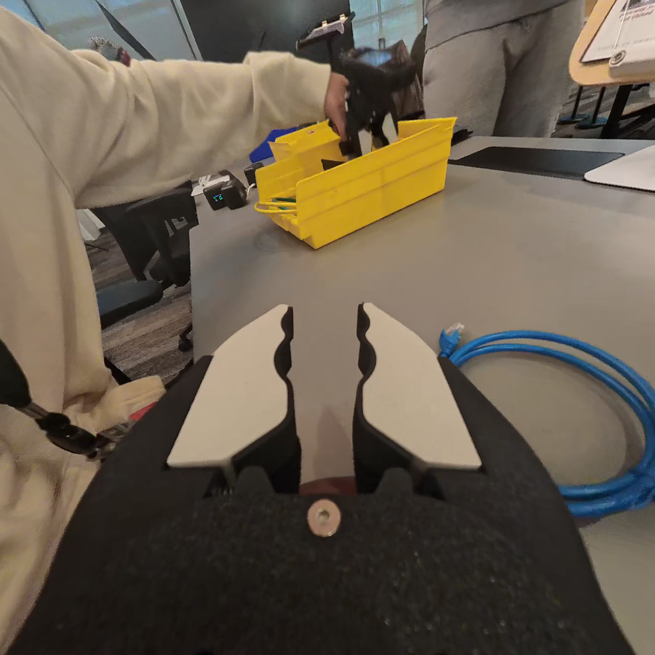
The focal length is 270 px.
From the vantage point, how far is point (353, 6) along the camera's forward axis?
4029mm

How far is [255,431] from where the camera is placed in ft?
0.224

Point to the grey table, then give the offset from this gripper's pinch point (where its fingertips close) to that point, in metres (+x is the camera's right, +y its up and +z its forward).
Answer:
(496,269), offset (0.182, 0.052, 0.152)

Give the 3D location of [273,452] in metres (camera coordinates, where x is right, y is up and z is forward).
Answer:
(-0.014, -0.032, 0.070)

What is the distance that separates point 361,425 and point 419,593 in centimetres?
3.3

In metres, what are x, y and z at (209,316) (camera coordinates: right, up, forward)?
(-0.156, 0.015, 0.365)

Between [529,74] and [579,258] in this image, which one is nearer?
[579,258]

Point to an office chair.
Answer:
[151,249]

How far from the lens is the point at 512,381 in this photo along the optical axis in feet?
0.650

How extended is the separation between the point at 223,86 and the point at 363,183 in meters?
0.239

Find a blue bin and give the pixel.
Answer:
(262, 148)

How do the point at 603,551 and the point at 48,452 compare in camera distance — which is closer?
the point at 603,551

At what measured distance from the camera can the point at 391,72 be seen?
1.185ft

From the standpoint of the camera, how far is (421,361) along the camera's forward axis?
0.091 m

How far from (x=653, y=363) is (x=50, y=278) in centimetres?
49.4

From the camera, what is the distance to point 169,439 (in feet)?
0.218

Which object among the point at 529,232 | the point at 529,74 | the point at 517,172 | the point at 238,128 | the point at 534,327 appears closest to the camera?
the point at 534,327

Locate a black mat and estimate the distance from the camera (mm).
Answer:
[538,159], 492 mm

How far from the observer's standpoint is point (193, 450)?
6.4 centimetres

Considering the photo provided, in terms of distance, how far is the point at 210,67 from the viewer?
383 millimetres

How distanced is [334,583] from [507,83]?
133.7cm

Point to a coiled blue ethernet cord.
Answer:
[574, 358]
